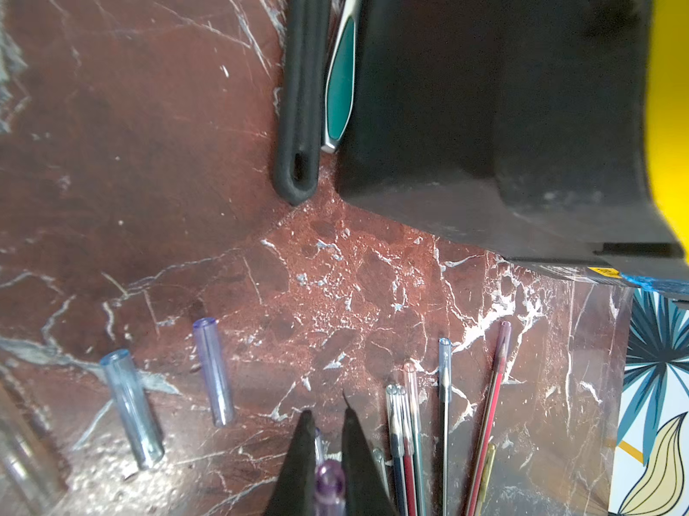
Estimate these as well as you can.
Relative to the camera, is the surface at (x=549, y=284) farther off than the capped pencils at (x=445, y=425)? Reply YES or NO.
YES
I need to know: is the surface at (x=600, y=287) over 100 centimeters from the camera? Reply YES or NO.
NO
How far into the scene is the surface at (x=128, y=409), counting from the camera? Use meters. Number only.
0.111
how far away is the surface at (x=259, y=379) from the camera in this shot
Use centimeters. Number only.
15.1
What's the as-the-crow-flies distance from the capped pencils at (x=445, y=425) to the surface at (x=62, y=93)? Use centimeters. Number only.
29.6
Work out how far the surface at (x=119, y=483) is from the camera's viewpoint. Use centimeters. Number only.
11.6
